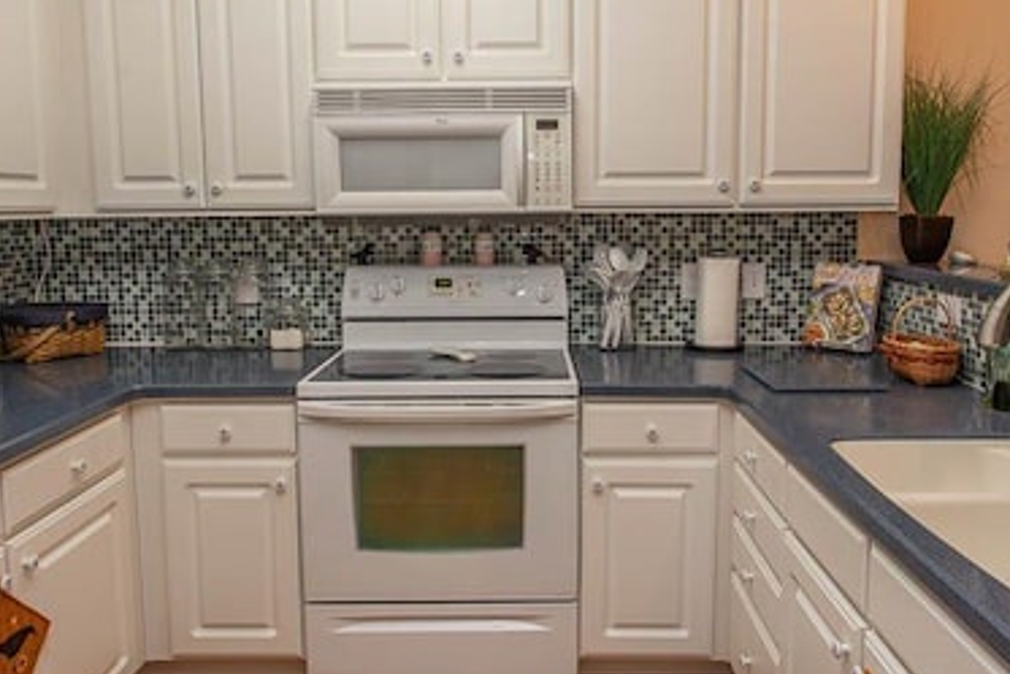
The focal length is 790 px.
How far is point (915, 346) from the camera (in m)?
2.047
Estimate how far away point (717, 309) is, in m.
2.480
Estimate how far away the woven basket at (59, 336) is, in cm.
238.5
